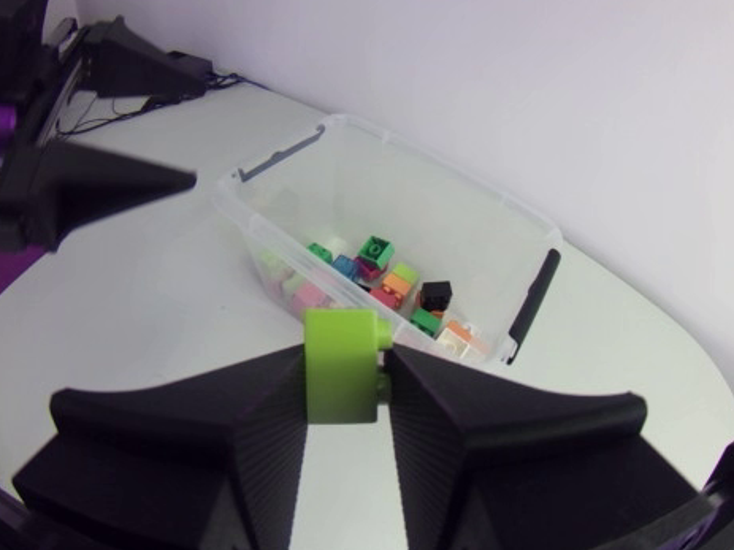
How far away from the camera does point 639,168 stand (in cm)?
40.7

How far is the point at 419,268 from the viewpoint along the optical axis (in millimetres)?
441

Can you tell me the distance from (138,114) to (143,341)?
637 mm

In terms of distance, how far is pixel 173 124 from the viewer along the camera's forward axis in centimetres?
66.8

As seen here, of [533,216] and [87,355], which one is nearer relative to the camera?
[533,216]

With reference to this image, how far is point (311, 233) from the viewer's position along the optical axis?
1.499 feet

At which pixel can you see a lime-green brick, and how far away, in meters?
[343,365], 0.096 meters

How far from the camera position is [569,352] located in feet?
1.400

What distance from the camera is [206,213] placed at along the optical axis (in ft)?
1.682

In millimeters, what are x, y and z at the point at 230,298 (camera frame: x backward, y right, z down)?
(-429, -170, 31)

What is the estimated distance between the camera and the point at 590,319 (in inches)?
18.20

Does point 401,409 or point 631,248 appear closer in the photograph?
point 401,409

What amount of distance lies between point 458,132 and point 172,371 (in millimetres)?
570

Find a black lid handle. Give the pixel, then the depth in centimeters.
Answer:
(528, 306), 24.2 centimeters

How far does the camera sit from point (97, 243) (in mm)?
455

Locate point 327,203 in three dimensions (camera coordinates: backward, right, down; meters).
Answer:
(-0.449, -0.050, -0.090)

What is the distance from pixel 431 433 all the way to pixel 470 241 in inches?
13.17

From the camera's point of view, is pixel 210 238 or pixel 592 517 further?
pixel 210 238

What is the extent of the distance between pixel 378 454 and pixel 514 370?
19.4 cm
